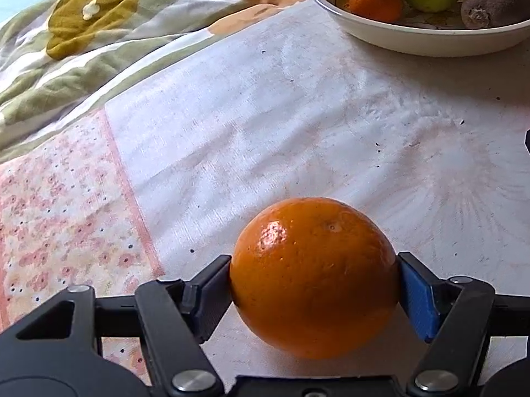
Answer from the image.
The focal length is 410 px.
If the robot shifts sideways to the camera's left, does it go away from or toward the bowl near 439,42?
away from
After a quarter turn to the right, which edge would the bowl near 439,42 be closer to, the top or bottom?
bottom
